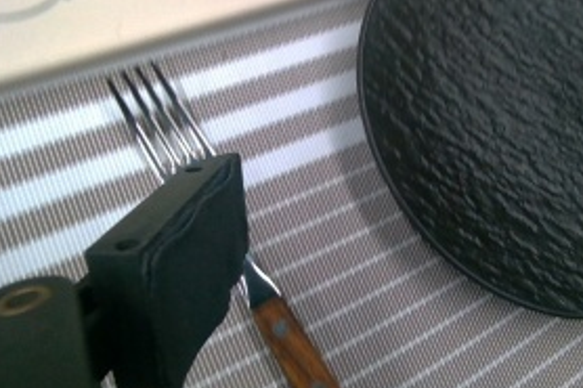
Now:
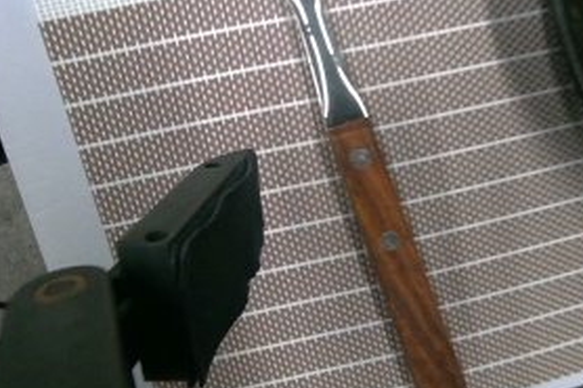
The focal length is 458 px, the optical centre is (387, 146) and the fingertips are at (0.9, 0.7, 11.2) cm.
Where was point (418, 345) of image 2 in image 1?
out of view
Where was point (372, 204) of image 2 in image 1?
[298, 364]
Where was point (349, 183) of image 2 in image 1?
[275, 351]
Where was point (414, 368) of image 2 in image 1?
out of view
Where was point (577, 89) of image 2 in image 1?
[422, 235]
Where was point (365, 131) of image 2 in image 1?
[281, 305]
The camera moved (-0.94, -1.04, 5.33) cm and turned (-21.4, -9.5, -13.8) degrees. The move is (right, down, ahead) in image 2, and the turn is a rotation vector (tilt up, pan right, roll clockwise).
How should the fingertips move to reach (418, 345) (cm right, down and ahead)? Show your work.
In image 1: out of view, so can't triangulate
Depth by eye ≈ 15.0 cm
Right of the camera = (x - centre x) × depth / focal length = (418 - 387) × 15.0 / 458 = 1.0 cm
Down from the camera = (y - centre y) × depth / focal length = (345 - 146) × 15.0 / 458 = 6.5 cm
Offset = (right, down, depth) - fingertips = (1.0, 6.5, 15.0) - (0.9, 0.7, 11.2) = (0.1, 5.8, 3.8) cm
Is that point where the fingertips would close? no
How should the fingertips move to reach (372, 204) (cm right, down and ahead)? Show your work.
In image 1: (298, 364)
Lens distortion: small
Corrected for the turn = (298, 364) rotated by (21.4, 9.5, 13.8) degrees = (355, 162)
Shift in y = 162 - 204 = -42 px
Pixels from centre = 162 - 146 = 16 px
Depth = (focal length × move down - pixels from centre × move ahead) / shift = (458 × (-1.04) - 16 × 5.33) / (-42) = (-476.32 - 85.28) / (-42) = -561.6 / (-42) = 13.4 cm
Right of the camera = (x - centre x) × depth / focal length = (372 - 387) × 13.4 / 458 = -0.4 cm
Down from the camera = (y - centre y) × depth / focal length = (204 - 146) × 13.4 / 458 = 1.7 cm
Offset = (right, down, depth) - fingertips = (-0.4, 1.7, 13.4) - (0.9, 0.7, 11.2) = (-1.3, 1.0, 2.2) cm
Is that point where the fingertips would close? no
